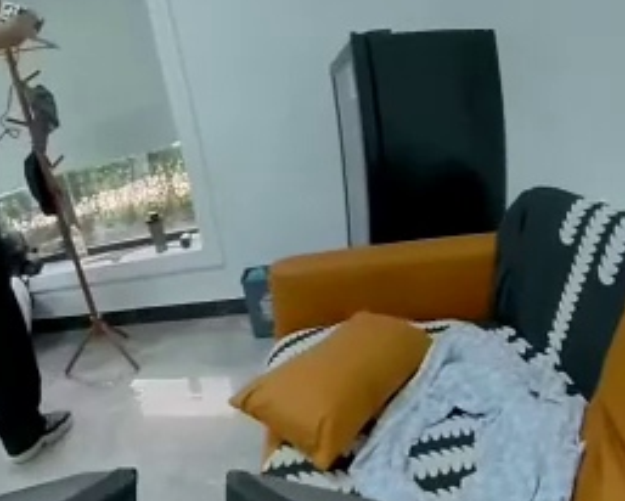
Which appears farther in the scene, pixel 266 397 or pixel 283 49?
pixel 283 49

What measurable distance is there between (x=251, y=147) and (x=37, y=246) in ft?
5.138

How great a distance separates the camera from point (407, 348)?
2.067ft

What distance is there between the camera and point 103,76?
1.581 metres

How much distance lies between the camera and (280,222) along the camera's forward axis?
5.550 feet

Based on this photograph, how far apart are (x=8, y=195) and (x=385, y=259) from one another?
227.1cm

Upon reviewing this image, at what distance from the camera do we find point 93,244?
188.3 centimetres

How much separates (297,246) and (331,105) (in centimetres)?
62.7

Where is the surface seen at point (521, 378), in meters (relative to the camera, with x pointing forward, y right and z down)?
(0.603, 0.362, 0.200)

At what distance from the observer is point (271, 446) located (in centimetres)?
54.9

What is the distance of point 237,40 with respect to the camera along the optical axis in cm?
146.7

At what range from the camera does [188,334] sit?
5.504 feet

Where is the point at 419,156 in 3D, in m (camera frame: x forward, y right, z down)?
(1.005, 0.285, -0.244)

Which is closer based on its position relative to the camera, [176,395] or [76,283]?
[176,395]

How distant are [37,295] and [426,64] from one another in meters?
2.173

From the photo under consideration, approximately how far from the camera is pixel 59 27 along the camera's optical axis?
4.845 ft

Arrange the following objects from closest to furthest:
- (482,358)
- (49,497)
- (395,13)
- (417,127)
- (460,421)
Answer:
(49,497) → (460,421) → (482,358) → (417,127) → (395,13)

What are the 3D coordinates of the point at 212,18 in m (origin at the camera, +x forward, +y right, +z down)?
(1.438, -0.364, -1.014)

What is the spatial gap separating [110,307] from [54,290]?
1.234ft

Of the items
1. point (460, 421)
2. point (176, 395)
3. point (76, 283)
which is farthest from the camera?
point (76, 283)

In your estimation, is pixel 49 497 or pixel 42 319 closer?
pixel 49 497

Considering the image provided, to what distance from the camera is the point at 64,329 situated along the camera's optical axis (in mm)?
1795

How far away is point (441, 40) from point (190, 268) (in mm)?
1400
